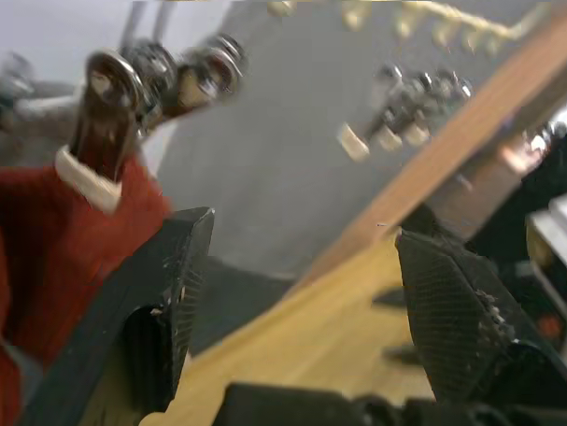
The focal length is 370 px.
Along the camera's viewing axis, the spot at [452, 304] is 8 cm out.
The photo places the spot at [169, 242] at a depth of 8 cm.
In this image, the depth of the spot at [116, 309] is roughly 6 cm.
